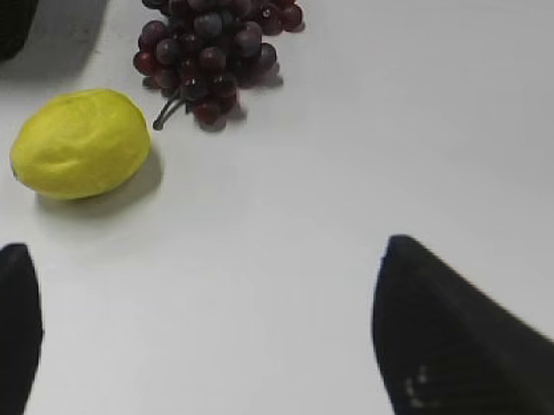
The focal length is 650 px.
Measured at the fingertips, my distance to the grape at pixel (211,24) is 31.7 centimetres.
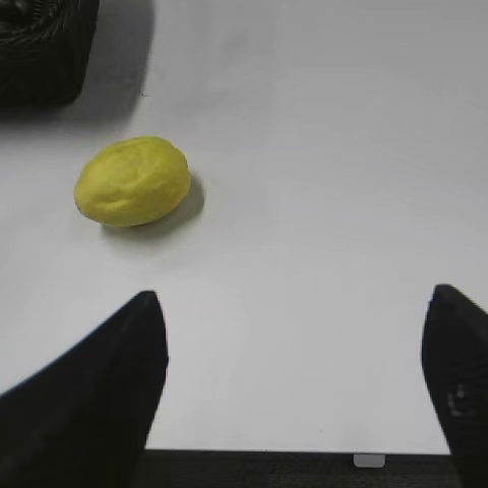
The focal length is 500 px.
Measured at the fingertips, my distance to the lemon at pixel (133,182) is 25.3 centimetres.
